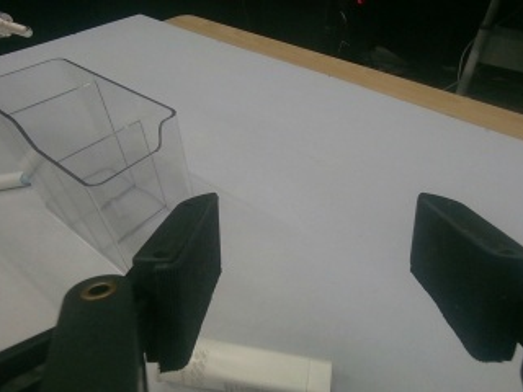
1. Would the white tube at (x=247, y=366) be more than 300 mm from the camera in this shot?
no
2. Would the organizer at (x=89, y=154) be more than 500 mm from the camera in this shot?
no
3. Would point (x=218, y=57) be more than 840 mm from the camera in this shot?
no
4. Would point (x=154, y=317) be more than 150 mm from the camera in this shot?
no
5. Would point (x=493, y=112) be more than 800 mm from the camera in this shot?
no
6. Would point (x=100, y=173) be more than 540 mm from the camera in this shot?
no
